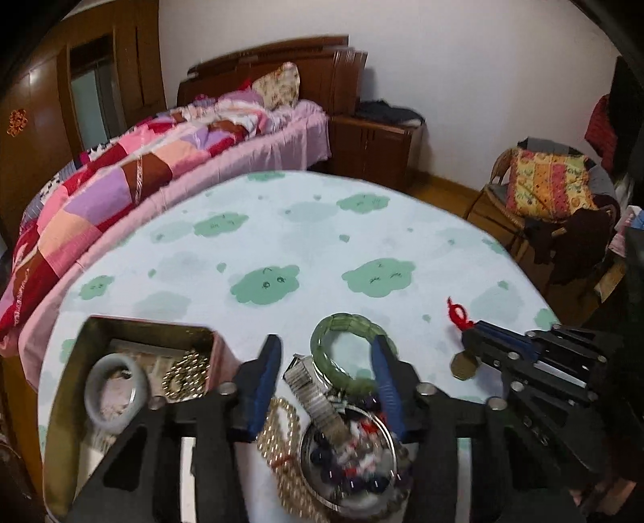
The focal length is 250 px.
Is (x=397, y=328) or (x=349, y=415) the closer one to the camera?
(x=349, y=415)

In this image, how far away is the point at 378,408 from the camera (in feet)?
0.47

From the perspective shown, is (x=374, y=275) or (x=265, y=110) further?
(x=265, y=110)

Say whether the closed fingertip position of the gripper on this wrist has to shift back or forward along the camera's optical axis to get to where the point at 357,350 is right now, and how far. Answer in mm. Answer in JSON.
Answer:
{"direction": "forward", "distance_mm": 52}

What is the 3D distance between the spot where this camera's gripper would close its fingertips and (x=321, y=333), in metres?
0.04

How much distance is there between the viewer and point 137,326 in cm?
15.0

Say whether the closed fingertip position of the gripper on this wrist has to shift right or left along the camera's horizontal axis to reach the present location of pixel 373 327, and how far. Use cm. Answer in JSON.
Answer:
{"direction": "right", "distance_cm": 3.7}

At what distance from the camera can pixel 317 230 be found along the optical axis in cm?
27.3

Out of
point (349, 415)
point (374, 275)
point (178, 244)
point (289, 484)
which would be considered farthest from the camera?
point (178, 244)

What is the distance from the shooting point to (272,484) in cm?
11.3

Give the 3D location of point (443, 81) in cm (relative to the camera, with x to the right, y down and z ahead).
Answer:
(76.3, -126.3, 107.7)

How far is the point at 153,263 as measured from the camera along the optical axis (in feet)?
0.79

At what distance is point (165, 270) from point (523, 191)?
43.80 inches

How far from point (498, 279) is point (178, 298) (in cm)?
32.7

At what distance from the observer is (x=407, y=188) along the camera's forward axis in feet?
4.91

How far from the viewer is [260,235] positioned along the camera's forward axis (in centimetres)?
26.8

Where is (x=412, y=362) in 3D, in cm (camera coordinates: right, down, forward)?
(6.7, 6.4, 17.3)

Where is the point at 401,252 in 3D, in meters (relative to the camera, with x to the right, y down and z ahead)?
(0.080, -0.027, 0.249)

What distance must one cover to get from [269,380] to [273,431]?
0.253 feet

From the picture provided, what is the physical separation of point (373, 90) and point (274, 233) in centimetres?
169.6

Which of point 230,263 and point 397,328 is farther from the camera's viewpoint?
point 230,263

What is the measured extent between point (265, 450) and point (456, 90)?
184.6 centimetres

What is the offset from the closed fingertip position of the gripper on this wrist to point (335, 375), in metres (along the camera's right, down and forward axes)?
(0.007, 0.027, 0.019)

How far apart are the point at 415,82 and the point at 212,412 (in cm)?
184.3

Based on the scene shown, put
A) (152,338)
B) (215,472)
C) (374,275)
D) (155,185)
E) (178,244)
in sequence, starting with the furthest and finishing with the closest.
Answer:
(155,185) > (178,244) > (374,275) > (152,338) > (215,472)

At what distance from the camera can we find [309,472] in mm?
114

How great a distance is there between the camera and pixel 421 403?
0.235 ft
